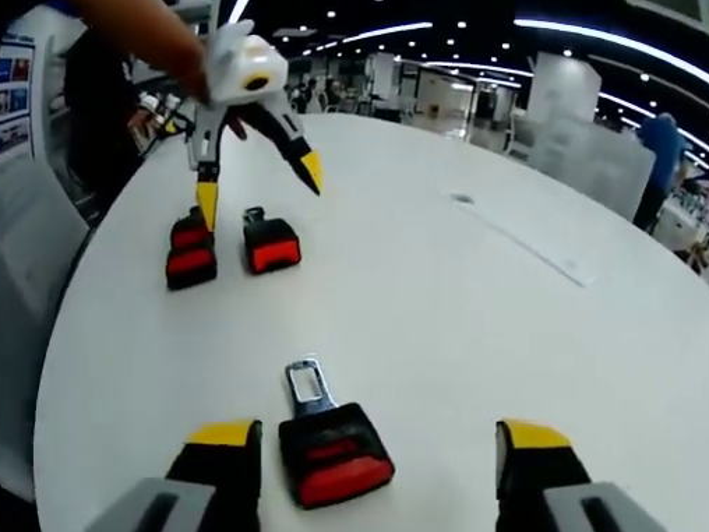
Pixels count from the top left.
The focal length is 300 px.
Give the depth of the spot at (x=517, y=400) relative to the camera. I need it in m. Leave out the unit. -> 0.167
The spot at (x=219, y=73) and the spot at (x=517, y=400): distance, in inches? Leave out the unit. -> 14.1
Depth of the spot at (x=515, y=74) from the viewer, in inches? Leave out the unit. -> 174.7
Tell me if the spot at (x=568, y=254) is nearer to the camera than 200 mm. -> no
